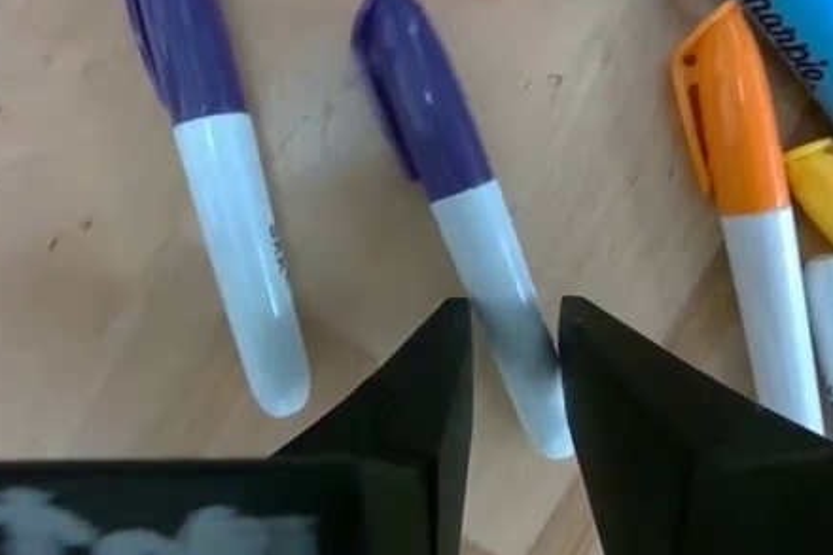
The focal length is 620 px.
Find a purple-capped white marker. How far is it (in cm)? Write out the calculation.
Position in the image: (175, 10)
Edges: (182, 160), (257, 139)
Apparent size = sqrt((257 - 182)^2 + (160 - 139)^2) = 78 px
Real size: about 1.2 cm
Depth = focal length * real size / apparent size = 620 * 1.2 / 78 = 9.5 cm
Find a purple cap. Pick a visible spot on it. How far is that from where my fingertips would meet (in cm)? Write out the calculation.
Where the fingertips would meet: pixel (529, 332), depth: about 10.9 cm
Purple cap: pixel (426, 122), depth: about 10.1 cm
Ahead = object depth - fingertip depth = 10.1 - 10.9 = -0.8 cm
Right of the fingertips: about -1.8 cm
Down from the fingertips: about -3.6 cm
Distance = sqrt(ahead^2 + right^2 + down^2) = sqrt((-0.8)^2 + (-1.8)^2 + (-3.6)^2) = 4.1 cm
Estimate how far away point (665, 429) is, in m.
0.07
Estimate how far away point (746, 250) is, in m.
0.11
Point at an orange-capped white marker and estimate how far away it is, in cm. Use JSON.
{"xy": [726, 105], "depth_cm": 10.8}
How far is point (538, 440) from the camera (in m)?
0.11
